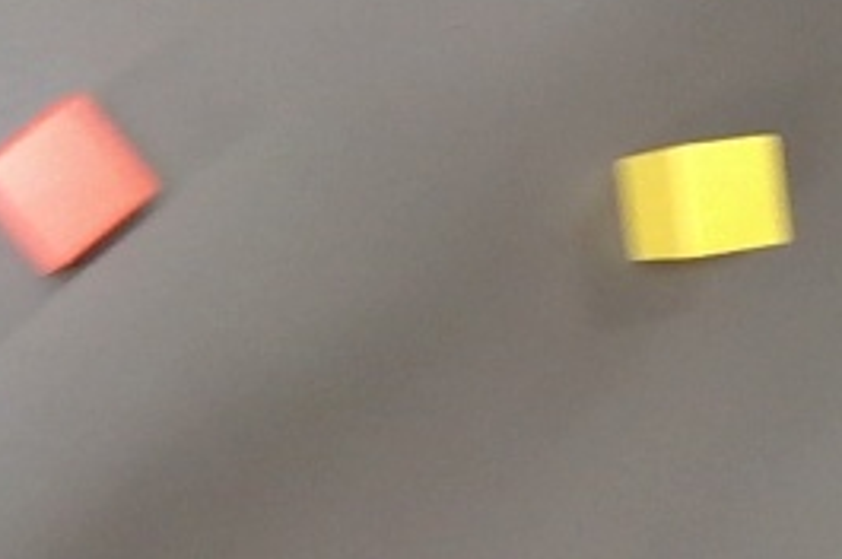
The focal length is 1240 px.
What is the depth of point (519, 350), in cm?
57.0
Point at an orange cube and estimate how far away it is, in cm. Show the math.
Location: (68, 179)
Edge pixels: (7, 231), (123, 136)
Apparent size = √((123 - 7)² + (231 - 136)²) = 150 px
True size ≈ 5.8 cm
Depth = focal length × true size / apparent size = 1240 × 5.8 / 150 = 47.9 cm
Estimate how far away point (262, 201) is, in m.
0.542
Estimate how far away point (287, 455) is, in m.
0.542
